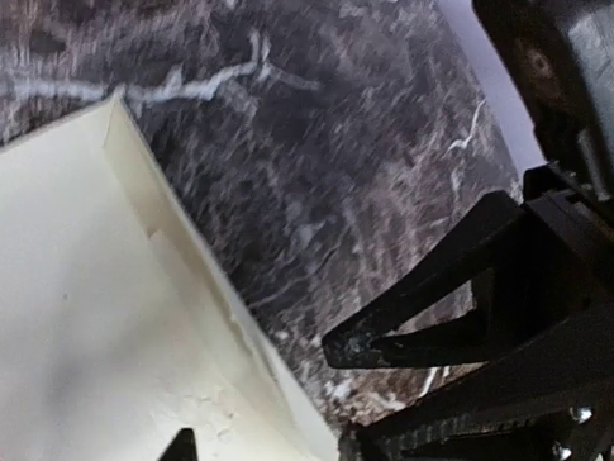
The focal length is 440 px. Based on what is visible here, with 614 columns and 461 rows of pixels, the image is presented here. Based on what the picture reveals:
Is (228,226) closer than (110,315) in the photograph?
No

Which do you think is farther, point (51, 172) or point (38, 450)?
point (51, 172)

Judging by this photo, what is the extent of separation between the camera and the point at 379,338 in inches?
5.84

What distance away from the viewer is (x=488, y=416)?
0.304 ft

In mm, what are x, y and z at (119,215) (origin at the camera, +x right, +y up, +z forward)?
(-66, 5, 144)

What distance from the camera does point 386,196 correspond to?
276 millimetres

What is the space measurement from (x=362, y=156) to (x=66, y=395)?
211mm

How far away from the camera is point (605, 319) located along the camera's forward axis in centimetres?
8.8

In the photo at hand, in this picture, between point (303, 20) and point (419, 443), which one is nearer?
point (419, 443)

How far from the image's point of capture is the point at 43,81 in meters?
0.132

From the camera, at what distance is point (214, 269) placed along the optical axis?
169 millimetres

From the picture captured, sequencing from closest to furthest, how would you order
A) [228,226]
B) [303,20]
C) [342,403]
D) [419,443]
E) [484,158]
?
[419,443] → [228,226] → [342,403] → [303,20] → [484,158]

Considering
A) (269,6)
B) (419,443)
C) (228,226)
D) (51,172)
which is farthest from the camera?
(269,6)

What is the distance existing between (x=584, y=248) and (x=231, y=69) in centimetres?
17.3

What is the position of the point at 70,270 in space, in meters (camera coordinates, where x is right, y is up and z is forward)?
(-0.077, -0.014, 0.127)

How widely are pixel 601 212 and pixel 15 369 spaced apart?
0.192 metres

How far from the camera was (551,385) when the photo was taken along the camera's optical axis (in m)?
0.086

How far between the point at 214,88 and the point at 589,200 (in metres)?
0.164

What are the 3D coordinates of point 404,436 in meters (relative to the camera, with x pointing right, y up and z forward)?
(0.025, -0.052, 0.100)

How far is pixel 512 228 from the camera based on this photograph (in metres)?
0.130

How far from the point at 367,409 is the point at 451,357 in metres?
0.083

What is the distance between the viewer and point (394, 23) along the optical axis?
0.366 metres

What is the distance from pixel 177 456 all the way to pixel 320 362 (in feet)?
0.432
